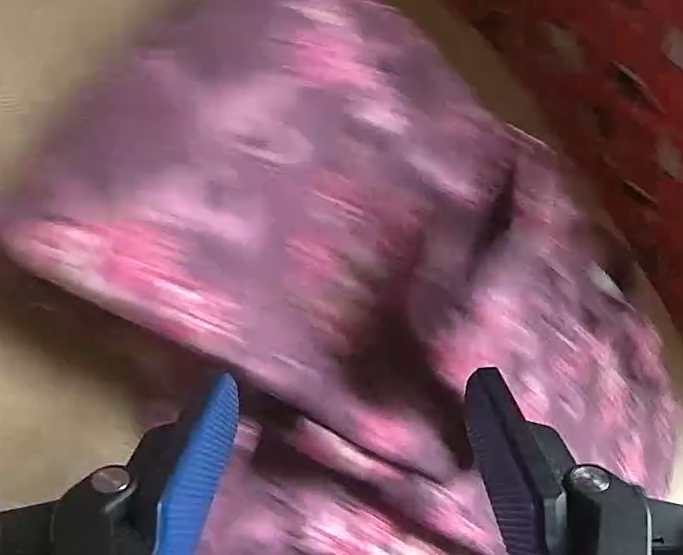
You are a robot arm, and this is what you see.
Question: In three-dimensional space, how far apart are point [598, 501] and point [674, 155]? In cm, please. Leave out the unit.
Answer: 43.6

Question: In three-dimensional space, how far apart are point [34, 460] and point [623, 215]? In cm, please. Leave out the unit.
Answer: 52.1

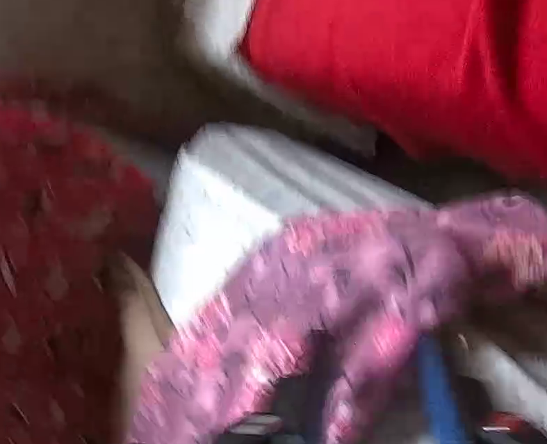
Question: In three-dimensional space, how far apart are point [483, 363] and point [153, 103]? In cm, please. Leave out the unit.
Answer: 50.6

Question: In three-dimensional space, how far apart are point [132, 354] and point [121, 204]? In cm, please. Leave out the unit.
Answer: 15.1

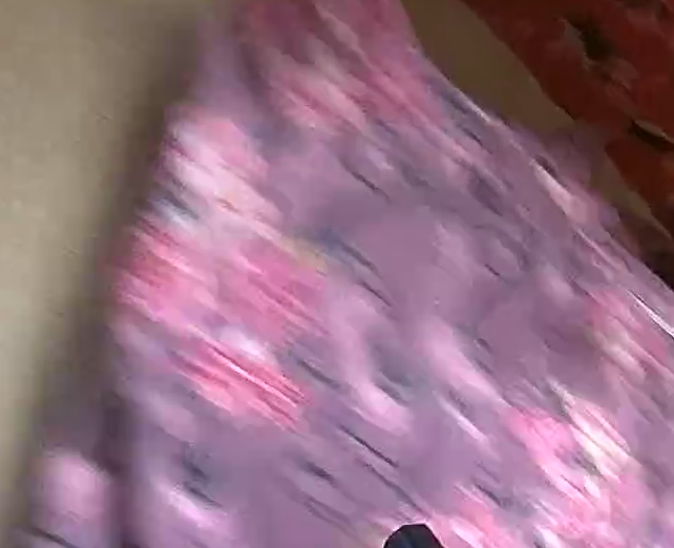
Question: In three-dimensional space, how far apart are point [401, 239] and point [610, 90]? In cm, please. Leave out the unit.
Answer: 27.8

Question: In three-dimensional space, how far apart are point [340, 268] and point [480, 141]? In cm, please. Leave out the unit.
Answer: 7.1

